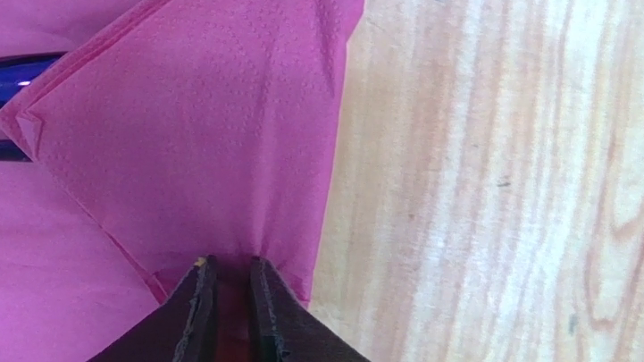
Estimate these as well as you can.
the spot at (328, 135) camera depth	142 mm.
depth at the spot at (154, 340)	88 mm.
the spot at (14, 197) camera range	144 mm.
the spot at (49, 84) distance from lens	134 mm.
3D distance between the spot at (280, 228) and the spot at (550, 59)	74 mm.
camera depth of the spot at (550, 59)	143 mm.
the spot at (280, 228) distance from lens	145 mm.
